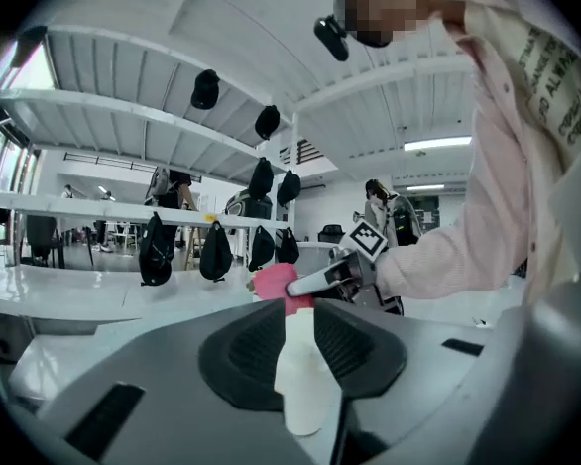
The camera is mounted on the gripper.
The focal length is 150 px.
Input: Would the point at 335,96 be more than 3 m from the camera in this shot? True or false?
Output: false
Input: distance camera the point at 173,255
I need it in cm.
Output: About 50 cm from the camera.
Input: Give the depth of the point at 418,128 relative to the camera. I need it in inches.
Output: It's 71 in away.
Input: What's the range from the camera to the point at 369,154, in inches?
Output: 119 in, roughly.
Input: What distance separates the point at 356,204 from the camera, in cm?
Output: Looks like 422 cm.
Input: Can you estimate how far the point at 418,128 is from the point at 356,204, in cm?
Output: That's roughly 264 cm.
